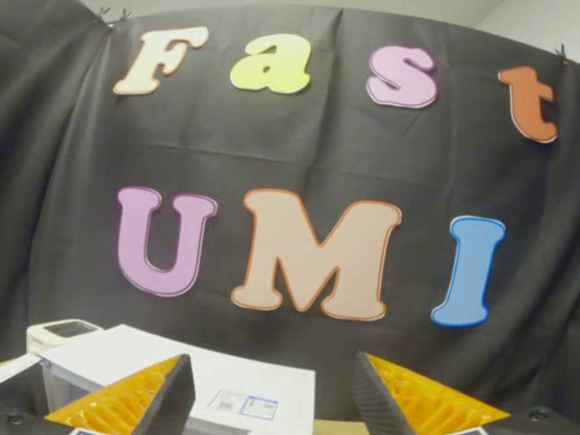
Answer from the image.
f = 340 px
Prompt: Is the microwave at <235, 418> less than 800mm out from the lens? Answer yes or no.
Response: Yes

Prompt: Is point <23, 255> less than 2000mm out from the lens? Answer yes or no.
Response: Yes

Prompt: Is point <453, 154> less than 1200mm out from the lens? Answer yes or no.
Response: Yes

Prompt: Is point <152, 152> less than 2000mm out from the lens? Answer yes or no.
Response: Yes

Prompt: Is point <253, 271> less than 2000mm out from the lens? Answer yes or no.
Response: Yes

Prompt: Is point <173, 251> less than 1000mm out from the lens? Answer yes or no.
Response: Yes

